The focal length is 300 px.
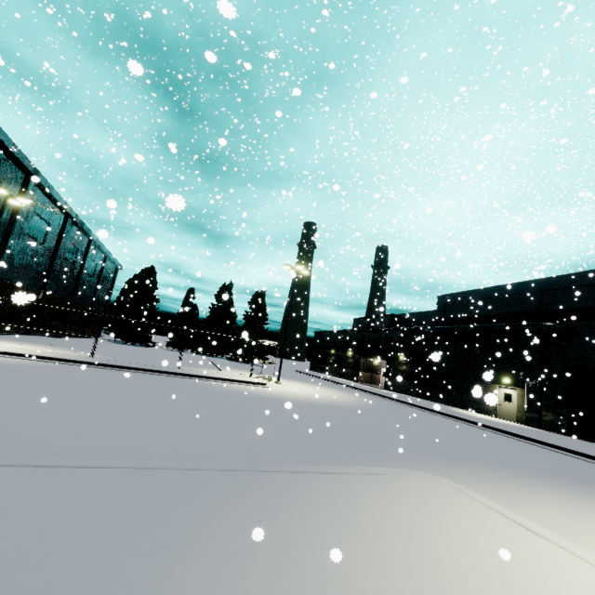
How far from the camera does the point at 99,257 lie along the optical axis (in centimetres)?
5356

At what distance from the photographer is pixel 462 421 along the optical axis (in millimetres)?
19141

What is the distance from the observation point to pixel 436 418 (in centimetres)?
1911

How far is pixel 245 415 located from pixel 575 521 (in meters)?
9.55

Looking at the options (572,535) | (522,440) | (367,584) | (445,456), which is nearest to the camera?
(367,584)

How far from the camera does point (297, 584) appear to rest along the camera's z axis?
3061 millimetres

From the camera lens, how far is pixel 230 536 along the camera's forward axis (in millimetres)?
3629

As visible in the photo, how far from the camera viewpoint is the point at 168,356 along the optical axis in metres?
35.4

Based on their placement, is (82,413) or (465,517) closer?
(465,517)

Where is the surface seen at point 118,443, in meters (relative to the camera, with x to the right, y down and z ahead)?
(-4.04, 3.30, 6.71)

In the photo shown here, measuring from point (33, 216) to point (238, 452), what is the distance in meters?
37.8

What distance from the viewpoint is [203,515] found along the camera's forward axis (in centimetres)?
398

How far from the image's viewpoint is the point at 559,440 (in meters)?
16.4

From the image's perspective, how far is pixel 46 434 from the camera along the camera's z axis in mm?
6609

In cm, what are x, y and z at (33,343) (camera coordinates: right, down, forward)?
(-2255, 392, 2536)

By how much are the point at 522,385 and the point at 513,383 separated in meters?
0.70

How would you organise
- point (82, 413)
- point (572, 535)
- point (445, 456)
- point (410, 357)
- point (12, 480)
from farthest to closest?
point (410, 357)
point (445, 456)
point (82, 413)
point (572, 535)
point (12, 480)

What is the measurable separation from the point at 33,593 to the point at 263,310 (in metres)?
46.9

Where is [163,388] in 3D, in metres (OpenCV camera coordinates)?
(-6.61, 4.46, 14.64)

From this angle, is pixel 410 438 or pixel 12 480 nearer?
pixel 12 480

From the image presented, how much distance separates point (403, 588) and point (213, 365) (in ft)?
101

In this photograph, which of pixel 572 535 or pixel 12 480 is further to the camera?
pixel 572 535

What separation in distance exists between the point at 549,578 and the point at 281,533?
3.50 m
